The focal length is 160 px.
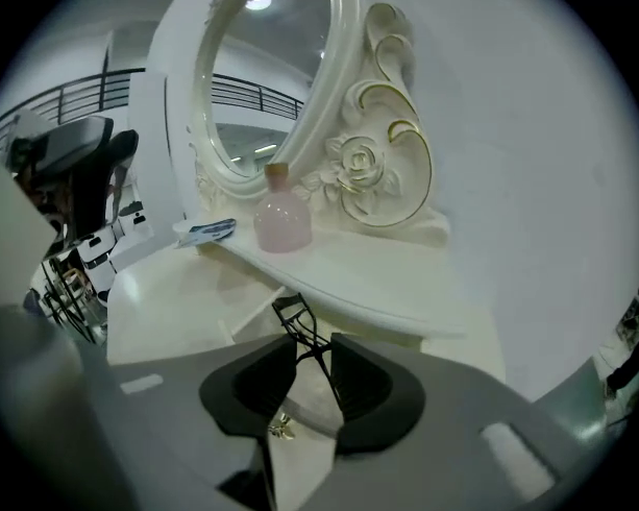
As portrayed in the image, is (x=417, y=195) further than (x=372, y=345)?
Yes

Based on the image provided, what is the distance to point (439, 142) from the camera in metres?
0.14

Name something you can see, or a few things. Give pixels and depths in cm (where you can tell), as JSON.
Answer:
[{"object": "raised shelf", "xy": [355, 272], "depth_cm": 15.1}, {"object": "black eyelash curler", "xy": [298, 322]}]

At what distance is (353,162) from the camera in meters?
0.17

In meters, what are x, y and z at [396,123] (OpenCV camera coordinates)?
(0.087, -0.146, 0.134)

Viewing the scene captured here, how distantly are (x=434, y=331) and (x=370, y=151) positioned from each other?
7.15 inches

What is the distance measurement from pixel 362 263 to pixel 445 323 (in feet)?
0.31

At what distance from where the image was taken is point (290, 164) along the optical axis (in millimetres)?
218

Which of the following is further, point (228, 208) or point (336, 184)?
point (228, 208)

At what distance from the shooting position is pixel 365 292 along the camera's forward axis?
0.13 meters

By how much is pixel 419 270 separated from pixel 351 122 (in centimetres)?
19.0

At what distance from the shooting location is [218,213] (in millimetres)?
413

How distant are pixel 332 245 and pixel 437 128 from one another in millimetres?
198

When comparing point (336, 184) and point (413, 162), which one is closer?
point (413, 162)

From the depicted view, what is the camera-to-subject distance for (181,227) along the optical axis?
0.38 metres

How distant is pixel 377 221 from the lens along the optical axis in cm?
20.0

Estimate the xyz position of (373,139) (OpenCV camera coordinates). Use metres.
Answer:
(0.064, -0.136, 0.155)

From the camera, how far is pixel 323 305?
0.12 metres
